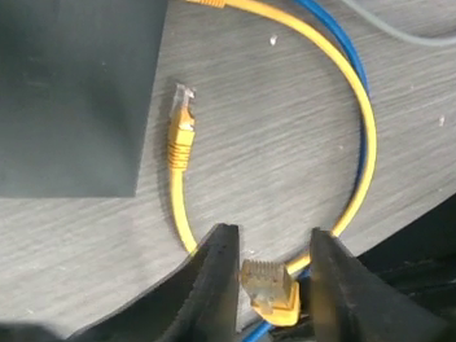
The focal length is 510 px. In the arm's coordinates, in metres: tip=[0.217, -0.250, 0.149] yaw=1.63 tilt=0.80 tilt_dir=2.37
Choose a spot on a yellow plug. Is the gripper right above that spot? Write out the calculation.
Yellow plug: pixel (273, 292)
Spot straight below the gripper: (129, 140)
Offset right in the picture ~ -0.008 m, ignoring height (the point only appears right of the landing spot because of the viewpoint)
Offset up in the picture ~ -0.012 m
Picture right, in the arm's axes = (cos(yaw), sin(yaw)) = (cos(1.63), sin(1.63)) = (-0.059, 0.998)
Picture up, in the arm's axes = (-sin(yaw), cos(yaw)) = (-0.998, -0.059)
Move = offset right * picture right + offset up * picture up = -0.008 * (-0.059, 0.998) + (-0.012) * (-0.998, -0.059) = (0.012, -0.007) m
Goal = tip + move = (0.217, -0.250) + (0.012, -0.007) = (0.229, -0.257) m
Length of the move = sqrt(0.012**2 + (-0.007)**2) = 0.014 m
Lined up (within 0.02 m)? 0.014 < 0.02, so yes
